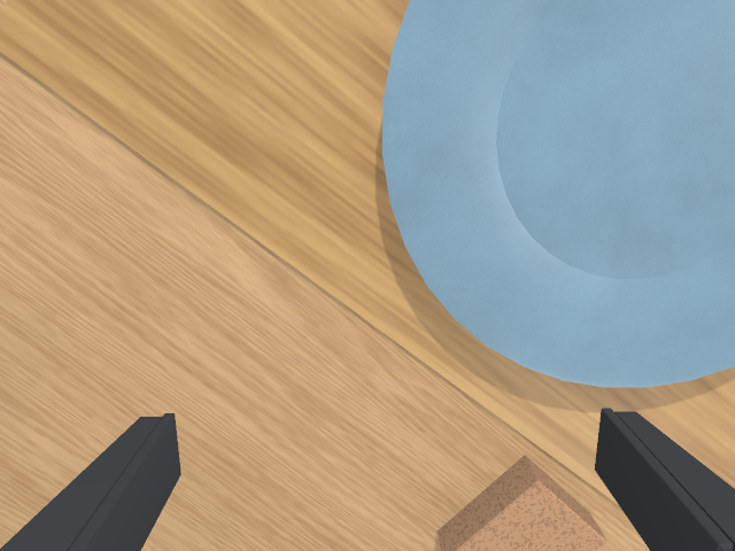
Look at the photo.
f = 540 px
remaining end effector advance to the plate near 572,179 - 15.4 centimetres
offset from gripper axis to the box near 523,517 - 7.2 centimetres right, 12.7 centimetres down
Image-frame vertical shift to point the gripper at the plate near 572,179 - Up
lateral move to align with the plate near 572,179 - 8.6 centimetres right
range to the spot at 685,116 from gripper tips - 21.1 centimetres
